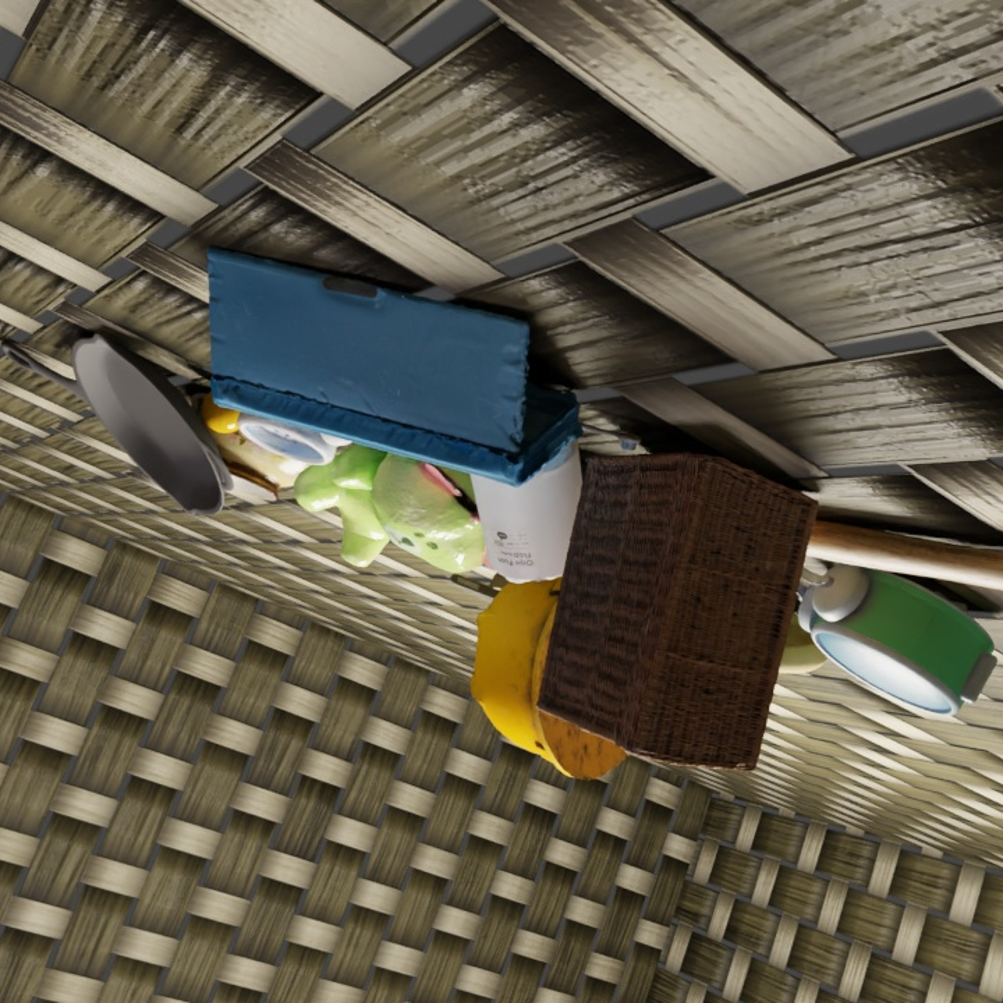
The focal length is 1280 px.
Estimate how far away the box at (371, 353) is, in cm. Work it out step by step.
Endpoints: (210, 319), (579, 419)
Real size ≈ 23.9 cm
Apparent size = √((579 - 210)² + (419 - 319)²) = 382 px
Depth = focal length × real size / apparent size = 1280 × 23.9 / 382 = 80.1 cm
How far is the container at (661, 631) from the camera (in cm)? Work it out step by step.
Endpoints: (709, 454), (638, 756)
Real size ≈ 20.2 cm
Apparent size = √((709 - 638)² + (756 - 454)²) = 310 px
Depth = focal length × real size / apparent size = 1280 × 20.2 / 310 = 83.4 cm
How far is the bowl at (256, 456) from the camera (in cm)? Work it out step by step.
Endpoints: (198, 412), (302, 491)
Real size ≈ 12.3 cm
Apparent size = √((302 - 198)² + (491 - 412)²) = 131 px
Depth = focal length × real size / apparent size = 1280 × 12.3 / 131 = 120.2 cm
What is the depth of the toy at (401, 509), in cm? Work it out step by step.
Endpoints: (297, 502), (474, 514)
Real size ≈ 14.8 cm
Apparent size = √((474 - 297)² + (514 - 502)²) = 177 px
Depth = focal length × real size / apparent size = 1280 × 14.8 / 177 = 107.0 cm
